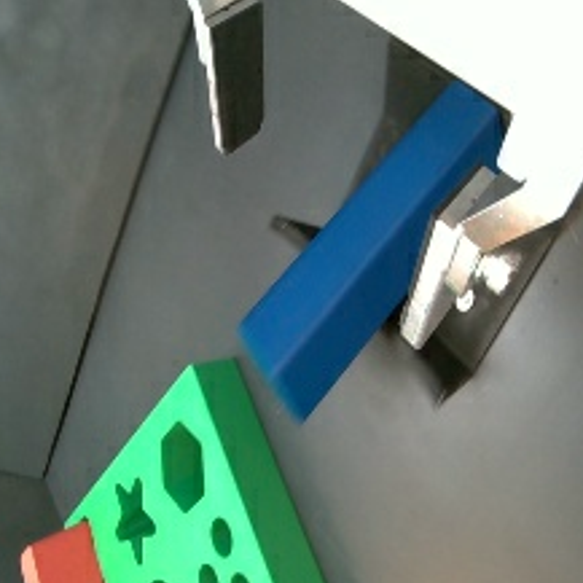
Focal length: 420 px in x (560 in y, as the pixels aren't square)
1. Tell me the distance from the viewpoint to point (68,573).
0.362 m
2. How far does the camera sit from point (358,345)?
0.197 m
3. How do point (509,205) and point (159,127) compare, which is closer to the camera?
point (509,205)
